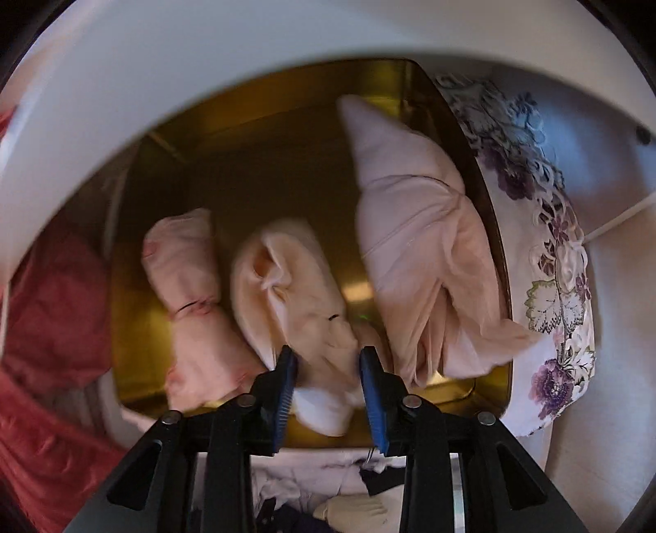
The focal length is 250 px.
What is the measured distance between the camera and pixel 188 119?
0.207 m

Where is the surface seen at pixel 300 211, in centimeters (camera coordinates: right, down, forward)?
(-2.1, -6.3, 22.7)

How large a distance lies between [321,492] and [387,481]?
0.092 m

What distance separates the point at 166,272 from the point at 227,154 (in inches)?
6.07

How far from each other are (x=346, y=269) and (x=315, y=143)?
0.134 metres

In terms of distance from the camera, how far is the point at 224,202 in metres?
0.241

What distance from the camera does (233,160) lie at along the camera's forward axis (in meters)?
0.246

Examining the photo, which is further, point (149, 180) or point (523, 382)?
point (149, 180)

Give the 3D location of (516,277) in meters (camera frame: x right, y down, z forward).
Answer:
(0.180, -0.002, 0.186)

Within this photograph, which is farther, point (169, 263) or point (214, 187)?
point (214, 187)

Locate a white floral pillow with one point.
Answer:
(550, 262)

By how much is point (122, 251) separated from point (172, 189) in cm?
9.7

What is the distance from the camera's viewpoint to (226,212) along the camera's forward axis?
0.239m

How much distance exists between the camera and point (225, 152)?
248 millimetres

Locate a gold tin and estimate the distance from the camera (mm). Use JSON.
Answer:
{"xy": [254, 172], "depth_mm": 241}

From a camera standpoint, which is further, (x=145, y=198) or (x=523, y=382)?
(x=145, y=198)

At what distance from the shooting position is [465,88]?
20.2cm

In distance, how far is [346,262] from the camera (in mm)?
214

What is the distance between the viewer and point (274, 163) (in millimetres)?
238
